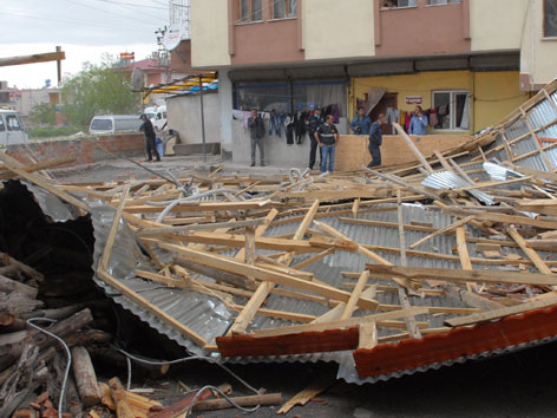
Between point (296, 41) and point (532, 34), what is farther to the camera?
point (296, 41)

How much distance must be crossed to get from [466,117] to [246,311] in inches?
591

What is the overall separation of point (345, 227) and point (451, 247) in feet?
4.63

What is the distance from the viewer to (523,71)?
16.4 metres

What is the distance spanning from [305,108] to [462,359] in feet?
59.3

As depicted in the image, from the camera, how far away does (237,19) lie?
2181 cm

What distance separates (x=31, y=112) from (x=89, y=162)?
51588 mm

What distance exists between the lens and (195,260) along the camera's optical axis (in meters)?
6.58

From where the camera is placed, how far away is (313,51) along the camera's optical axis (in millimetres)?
19990

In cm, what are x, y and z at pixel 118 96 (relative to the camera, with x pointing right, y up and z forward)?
(-1422, 1004, 6228)

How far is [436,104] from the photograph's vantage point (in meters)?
19.7

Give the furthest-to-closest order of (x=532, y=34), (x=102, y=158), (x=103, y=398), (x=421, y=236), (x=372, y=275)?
(x=102, y=158) > (x=532, y=34) > (x=421, y=236) > (x=372, y=275) > (x=103, y=398)

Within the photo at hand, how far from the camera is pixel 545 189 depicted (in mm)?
9327

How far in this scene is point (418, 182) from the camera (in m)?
10.5

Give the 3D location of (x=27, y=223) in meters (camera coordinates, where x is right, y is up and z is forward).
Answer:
(-2.60, -0.15, 7.31)

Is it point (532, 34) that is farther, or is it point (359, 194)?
point (532, 34)

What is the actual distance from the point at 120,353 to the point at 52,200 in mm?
1520

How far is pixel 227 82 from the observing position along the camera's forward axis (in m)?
24.1

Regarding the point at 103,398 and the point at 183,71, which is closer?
the point at 103,398

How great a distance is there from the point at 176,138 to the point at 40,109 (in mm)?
43842

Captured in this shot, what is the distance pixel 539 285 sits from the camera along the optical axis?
18.4 ft

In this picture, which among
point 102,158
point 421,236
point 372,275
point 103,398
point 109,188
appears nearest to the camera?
point 103,398

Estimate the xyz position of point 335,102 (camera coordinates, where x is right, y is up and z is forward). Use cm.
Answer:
(181, 337, 2165)
